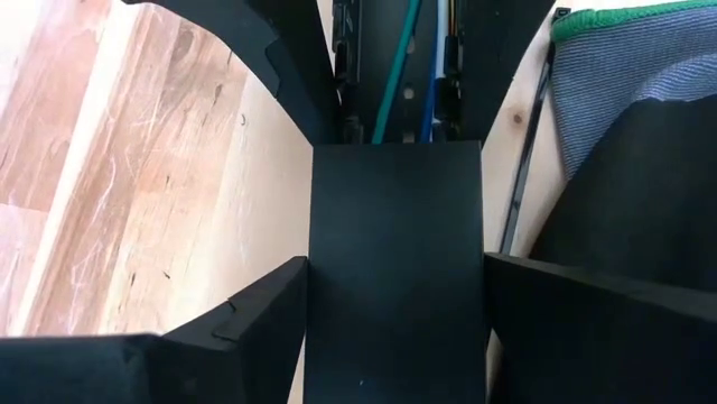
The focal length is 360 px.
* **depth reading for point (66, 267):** 17 centimeters
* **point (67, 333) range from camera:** 17 centimeters
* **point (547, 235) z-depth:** 14 centimeters
